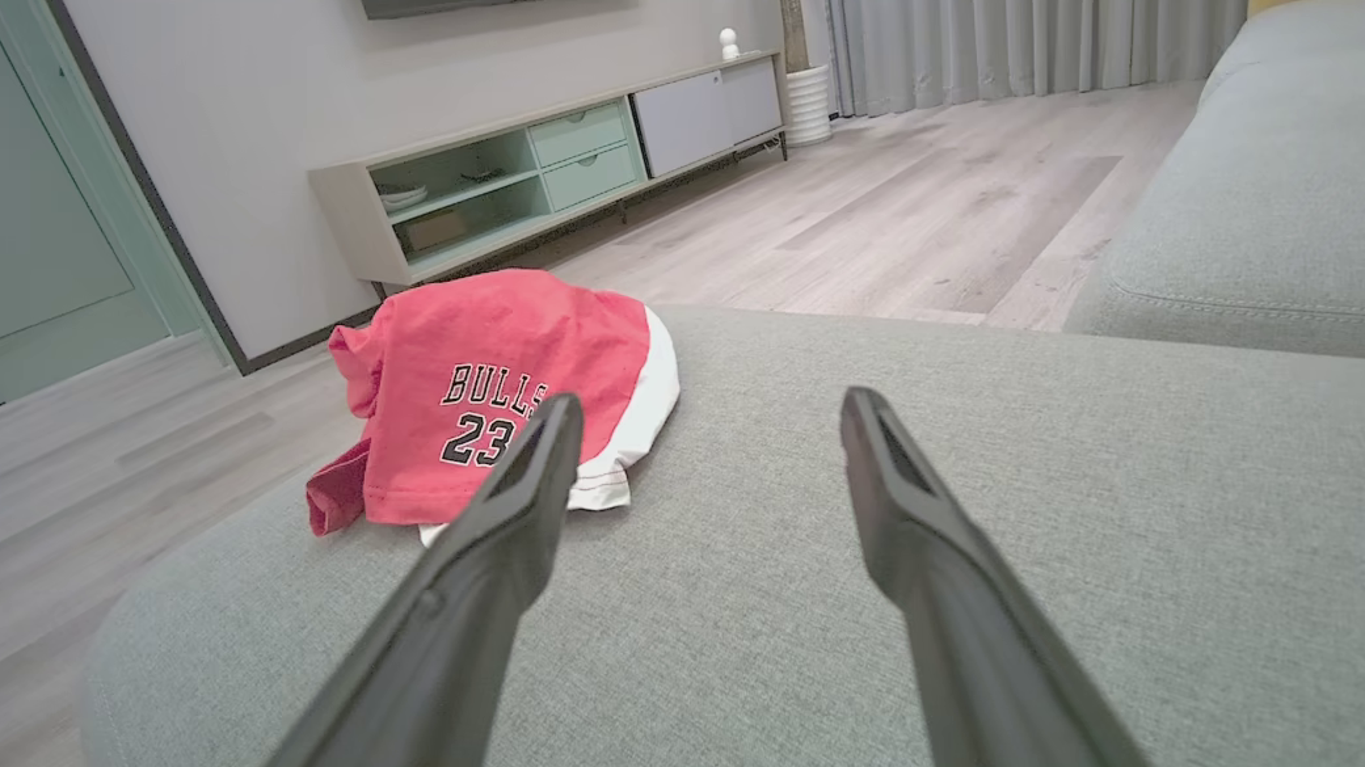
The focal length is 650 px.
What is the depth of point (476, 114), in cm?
229.1
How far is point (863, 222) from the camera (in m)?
1.947
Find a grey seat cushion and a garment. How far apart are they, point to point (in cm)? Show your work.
Grey seat cushion: at (1258, 511), depth ≈ 22.8 cm
Garment: at (476, 344), depth ≈ 38.7 cm
Gap in the image plane ≈ 34.2 cm
Depth gap = 38.7 − 22.8 = 15.9 cm
Straight-line distance = √(gap in the image plane² + depth gap²) = √(34.2² + 15.9²) = 37.7 cm
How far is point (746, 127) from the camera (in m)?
2.808
